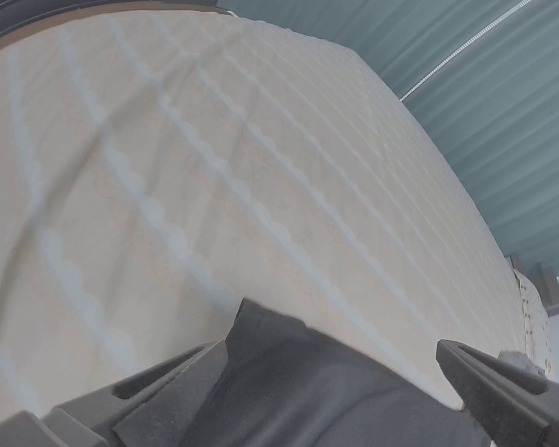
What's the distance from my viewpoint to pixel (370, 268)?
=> In camera coordinates, pixel (370, 268) has a depth of 0.245 m.
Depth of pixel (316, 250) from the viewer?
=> Pixel (316, 250) appears at a camera distance of 0.221 m.
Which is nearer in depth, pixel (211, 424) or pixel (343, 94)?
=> Checking pixel (211, 424) against pixel (343, 94), the one with less depth is pixel (211, 424).
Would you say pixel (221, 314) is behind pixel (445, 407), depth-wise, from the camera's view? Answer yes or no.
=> no
